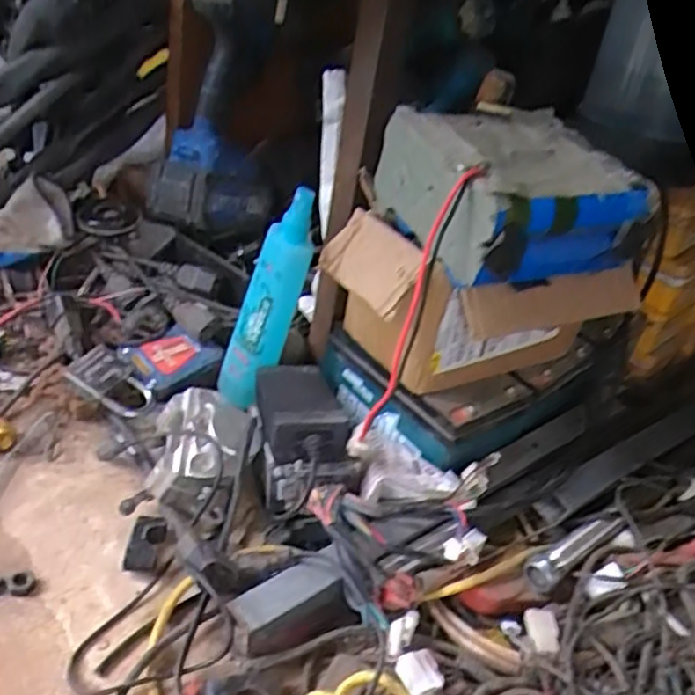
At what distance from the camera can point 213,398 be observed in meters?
0.52

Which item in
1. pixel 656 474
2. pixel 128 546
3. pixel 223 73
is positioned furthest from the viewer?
pixel 223 73

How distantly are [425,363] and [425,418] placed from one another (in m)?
0.04

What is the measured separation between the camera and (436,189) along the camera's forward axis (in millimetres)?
449

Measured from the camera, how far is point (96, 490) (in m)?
0.52

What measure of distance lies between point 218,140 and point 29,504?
381mm

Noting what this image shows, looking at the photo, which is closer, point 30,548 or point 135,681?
point 135,681

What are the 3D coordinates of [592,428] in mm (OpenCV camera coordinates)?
(211, 70, 590)

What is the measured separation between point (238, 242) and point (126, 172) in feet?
0.52

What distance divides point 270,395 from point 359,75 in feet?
0.82

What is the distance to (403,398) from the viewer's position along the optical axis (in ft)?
1.71

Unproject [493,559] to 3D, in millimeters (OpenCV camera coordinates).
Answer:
(104, 150, 487)

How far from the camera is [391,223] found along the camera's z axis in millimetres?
503

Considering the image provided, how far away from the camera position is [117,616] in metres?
0.43

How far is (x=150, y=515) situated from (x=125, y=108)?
0.46 m

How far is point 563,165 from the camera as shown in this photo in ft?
1.47

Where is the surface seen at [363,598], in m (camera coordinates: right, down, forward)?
(0.010, 0.156, 0.425)

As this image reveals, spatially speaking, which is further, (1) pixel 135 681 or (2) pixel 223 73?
(2) pixel 223 73

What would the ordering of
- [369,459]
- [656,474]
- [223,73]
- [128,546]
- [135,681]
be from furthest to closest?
[223,73] → [656,474] → [369,459] → [128,546] → [135,681]

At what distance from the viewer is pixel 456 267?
0.45 meters

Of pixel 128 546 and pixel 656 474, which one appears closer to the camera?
pixel 128 546

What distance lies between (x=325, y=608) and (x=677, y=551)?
0.27 metres

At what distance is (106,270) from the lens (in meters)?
0.67
